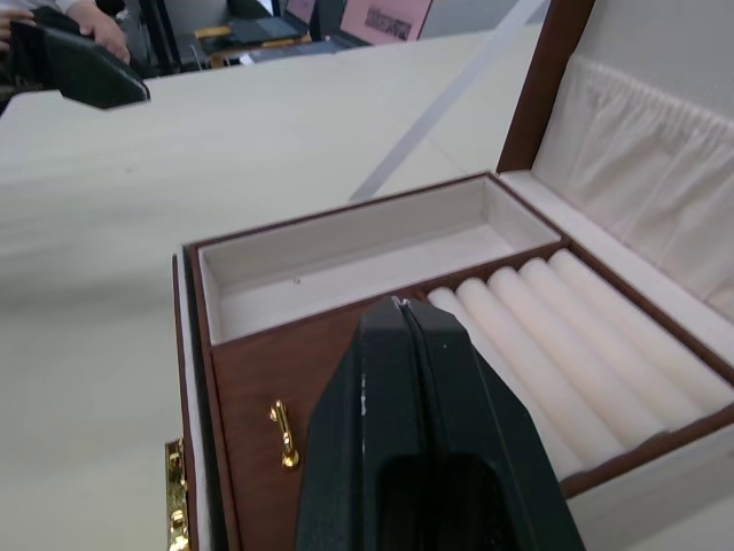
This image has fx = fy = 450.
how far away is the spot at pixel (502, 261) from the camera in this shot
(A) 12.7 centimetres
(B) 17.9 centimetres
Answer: (B) 17.9 centimetres
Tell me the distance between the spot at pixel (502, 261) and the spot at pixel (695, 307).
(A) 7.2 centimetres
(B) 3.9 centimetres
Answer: (A) 7.2 centimetres
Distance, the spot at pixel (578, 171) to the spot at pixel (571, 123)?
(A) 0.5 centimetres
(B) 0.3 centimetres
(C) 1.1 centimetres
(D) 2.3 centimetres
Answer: (D) 2.3 centimetres
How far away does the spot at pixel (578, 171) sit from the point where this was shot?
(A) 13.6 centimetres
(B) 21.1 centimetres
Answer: (B) 21.1 centimetres
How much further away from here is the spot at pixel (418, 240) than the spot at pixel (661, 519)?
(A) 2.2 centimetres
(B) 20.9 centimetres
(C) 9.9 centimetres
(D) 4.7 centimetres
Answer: (C) 9.9 centimetres
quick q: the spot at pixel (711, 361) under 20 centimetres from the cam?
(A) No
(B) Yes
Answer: (B) Yes
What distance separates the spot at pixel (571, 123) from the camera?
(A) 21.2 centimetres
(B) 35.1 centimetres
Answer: (A) 21.2 centimetres
